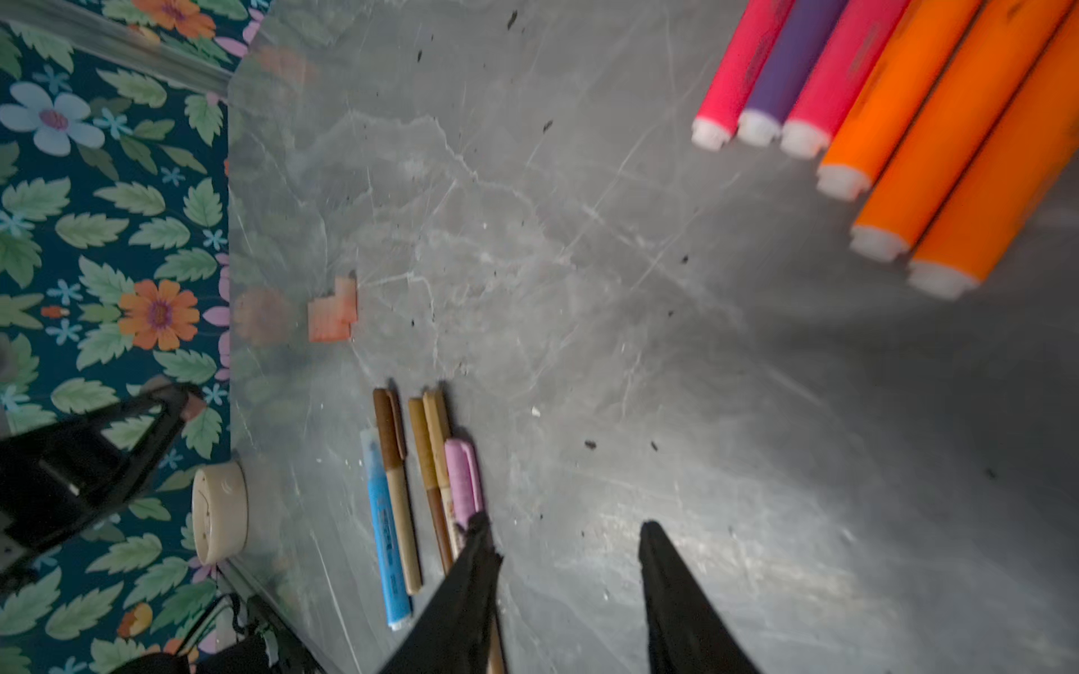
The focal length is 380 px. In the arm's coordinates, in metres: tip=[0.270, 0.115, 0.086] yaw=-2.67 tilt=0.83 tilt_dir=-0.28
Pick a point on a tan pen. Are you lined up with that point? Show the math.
Tan pen: at (388, 413)
Spot straight below the gripper: (679, 470)
Offset right in the picture ≈ -0.218 m
Offset up in the picture ≈ 0.002 m
Picture right, in the arm's axes = (cos(yaw), sin(yaw)) = (cos(-2.67), sin(-2.67)) = (-0.891, -0.454)
Picture up, in the arm's axes = (-sin(yaw), cos(yaw)) = (0.454, -0.891)
Move = offset right × picture right + offset up × picture up = -0.218 × (-0.891, -0.454) + 0.002 × (0.454, -0.891) = (0.195, 0.097) m
Goal = tip + move = (0.270, 0.115) + (0.195, 0.097) = (0.465, 0.212) m
Distance to move = √(0.195² + 0.097²) = 0.218 m
Lined up (within 0.02 m)? 0.218 ≥ 0.02, so no
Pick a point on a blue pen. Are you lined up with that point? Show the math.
Blue pen: at (399, 607)
Spot straight below the gripper: (679, 470)
Offset right in the picture ≈ -0.201 m
Offset up in the picture ≈ -0.124 m
Picture right, in the arm's axes = (cos(yaw), sin(yaw)) = (cos(-2.67), sin(-2.67)) = (-0.891, -0.454)
Picture up, in the arm's axes = (-sin(yaw), cos(yaw)) = (0.454, -0.891)
Move = offset right × picture right + offset up × picture up = -0.201 × (-0.891, -0.454) + (-0.124) × (0.454, -0.891) = (0.123, 0.202) m
Goal = tip + move = (0.270, 0.115) + (0.123, 0.202) = (0.393, 0.317) m
Distance to move = √(0.123² + 0.202²) = 0.237 m
Lined up (within 0.02 m)? 0.237 ≥ 0.02, so no
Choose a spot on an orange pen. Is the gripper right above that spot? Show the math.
Orange pen: at (991, 76)
Spot straight below the gripper: (679, 470)
Offset right in the picture ≈ 0.088 m
Offset up in the picture ≈ 0.111 m
Picture right, in the arm's axes = (cos(yaw), sin(yaw)) = (cos(-2.67), sin(-2.67)) = (-0.891, -0.454)
Picture up, in the arm's axes = (-sin(yaw), cos(yaw)) = (0.454, -0.891)
Move = offset right × picture right + offset up × picture up = 0.088 × (-0.891, -0.454) + 0.111 × (0.454, -0.891) = (-0.028, -0.139) m
Goal = tip + move = (0.270, 0.115) + (-0.028, -0.139) = (0.242, -0.024) m
Distance to move = √((-0.028)² + (-0.139)²) = 0.142 m
Lined up (within 0.02 m)? 0.142 ≥ 0.02, so no
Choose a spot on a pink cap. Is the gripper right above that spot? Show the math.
Pink cap: at (462, 469)
Spot straight below the gripper: (679, 470)
Offset right in the picture ≈ -0.130 m
Offset up in the picture ≈ -0.021 m
Picture right, in the arm's axes = (cos(yaw), sin(yaw)) = (cos(-2.67), sin(-2.67)) = (-0.891, -0.454)
Picture up, in the arm's axes = (-sin(yaw), cos(yaw)) = (0.454, -0.891)
Move = offset right × picture right + offset up × picture up = -0.130 × (-0.891, -0.454) + (-0.021) × (0.454, -0.891) = (0.106, 0.078) m
Goal = tip + move = (0.270, 0.115) + (0.106, 0.078) = (0.376, 0.193) m
Distance to move = √(0.106² + 0.078²) = 0.132 m
Lined up (within 0.02 m)? 0.132 ≥ 0.02, so no
